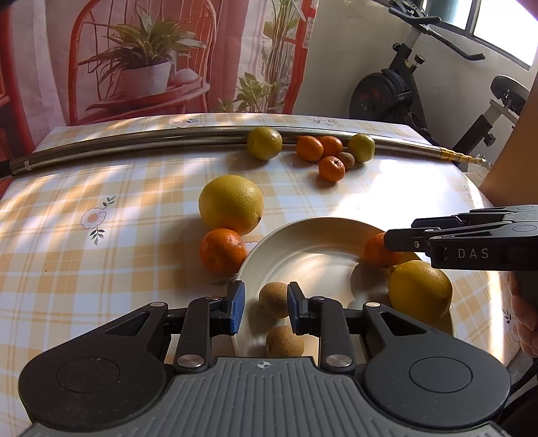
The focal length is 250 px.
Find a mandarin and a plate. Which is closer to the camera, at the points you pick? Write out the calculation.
Mandarin: at (222, 249), depth: about 19.0 cm
Plate: at (302, 248), depth: about 23.3 cm
Comparison: 19.0 < 23.3
Closer to the camera: mandarin
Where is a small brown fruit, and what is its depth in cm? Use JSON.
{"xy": [273, 300], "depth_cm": 16.1}
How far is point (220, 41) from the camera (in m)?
0.585
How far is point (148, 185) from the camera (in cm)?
27.5
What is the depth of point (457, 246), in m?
0.117
